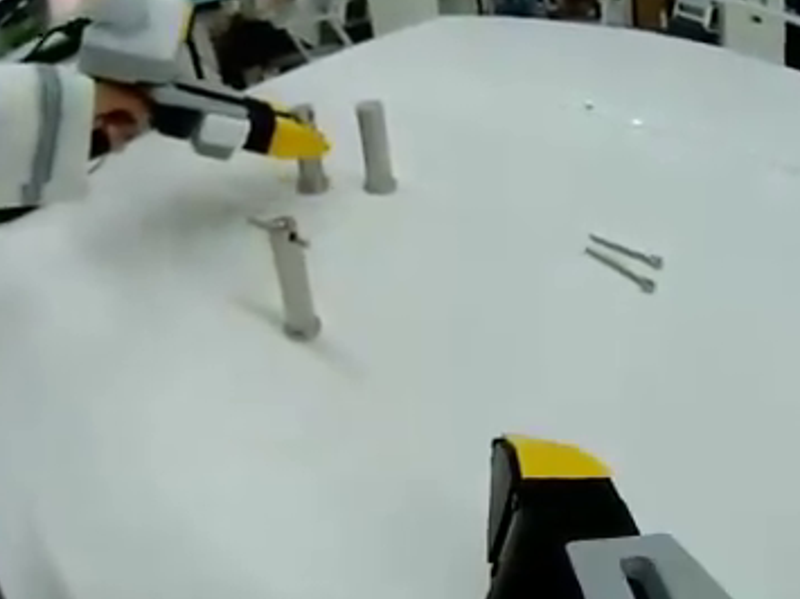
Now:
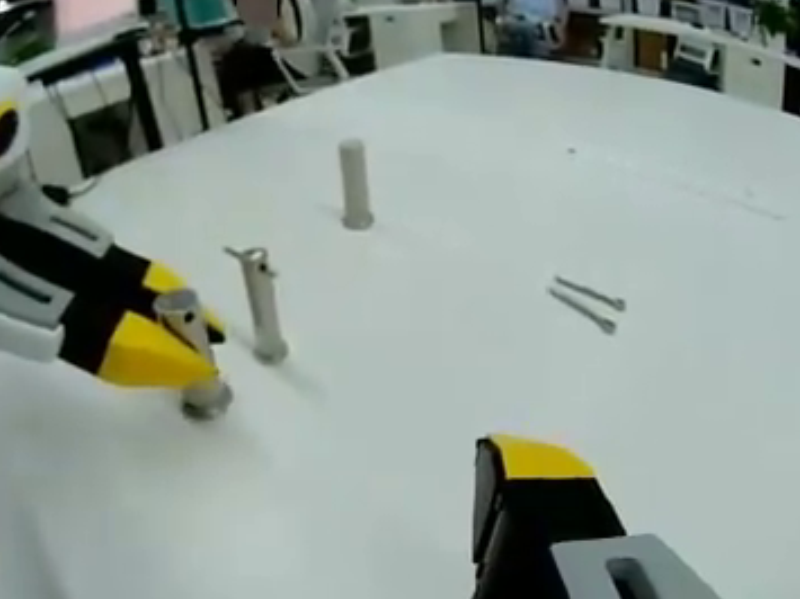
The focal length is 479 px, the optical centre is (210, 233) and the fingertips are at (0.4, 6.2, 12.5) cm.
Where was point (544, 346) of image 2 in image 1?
[582, 309]
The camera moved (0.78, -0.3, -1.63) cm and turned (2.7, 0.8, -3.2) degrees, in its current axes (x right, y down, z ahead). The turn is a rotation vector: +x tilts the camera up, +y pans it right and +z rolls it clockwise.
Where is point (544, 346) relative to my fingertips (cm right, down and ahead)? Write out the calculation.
Same point in image 1: (582, 309)
Lens distortion: too large to triangulate
Depth by eye ~ 20.0 cm
Right of the camera ~ 17.3 cm
Down from the camera ~ 5.9 cm
From the fingertips = (right, down, depth) - fingertips = (17.3, 5.9, 20.0) - (0.4, 6.2, 12.5) = (16.9, -0.3, 7.5) cm
Between the fingers? no
